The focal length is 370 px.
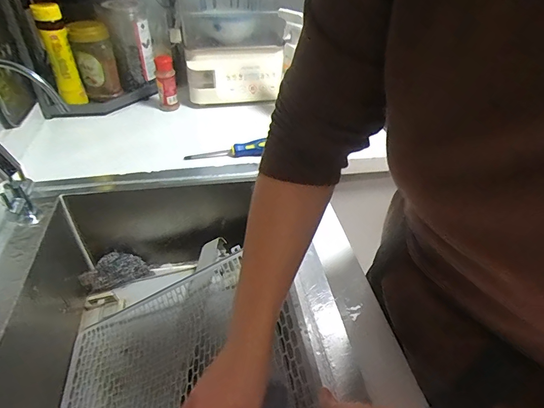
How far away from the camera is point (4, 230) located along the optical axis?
579mm

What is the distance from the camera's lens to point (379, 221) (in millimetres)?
847

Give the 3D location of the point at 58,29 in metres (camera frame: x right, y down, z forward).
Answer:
(-0.446, -0.365, 0.773)

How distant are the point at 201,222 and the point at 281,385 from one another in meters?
0.464

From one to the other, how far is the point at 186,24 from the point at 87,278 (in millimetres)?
635

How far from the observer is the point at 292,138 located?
14.01 inches

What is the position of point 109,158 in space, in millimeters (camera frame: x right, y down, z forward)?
(-398, -111, 904)

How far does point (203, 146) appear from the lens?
3.327 feet

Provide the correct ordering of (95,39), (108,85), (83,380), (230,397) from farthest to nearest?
(108,85) → (95,39) → (83,380) → (230,397)

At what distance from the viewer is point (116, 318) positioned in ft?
2.208

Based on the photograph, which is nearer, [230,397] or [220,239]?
[230,397]

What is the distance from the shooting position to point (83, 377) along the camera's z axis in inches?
23.57

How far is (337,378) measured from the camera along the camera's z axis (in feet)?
1.415

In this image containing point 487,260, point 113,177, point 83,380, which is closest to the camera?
point 487,260

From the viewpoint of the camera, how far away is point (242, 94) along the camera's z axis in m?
0.961

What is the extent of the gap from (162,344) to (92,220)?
303 mm

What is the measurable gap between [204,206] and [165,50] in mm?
521

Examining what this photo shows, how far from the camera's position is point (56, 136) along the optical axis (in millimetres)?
814

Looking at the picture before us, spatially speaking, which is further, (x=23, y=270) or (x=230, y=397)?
(x=23, y=270)

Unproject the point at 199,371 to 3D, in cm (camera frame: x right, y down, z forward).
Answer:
(-10.5, 24.1, 52.9)

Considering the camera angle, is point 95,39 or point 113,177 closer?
point 113,177

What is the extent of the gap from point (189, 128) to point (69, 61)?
302mm

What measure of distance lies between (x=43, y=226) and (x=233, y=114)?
548 millimetres
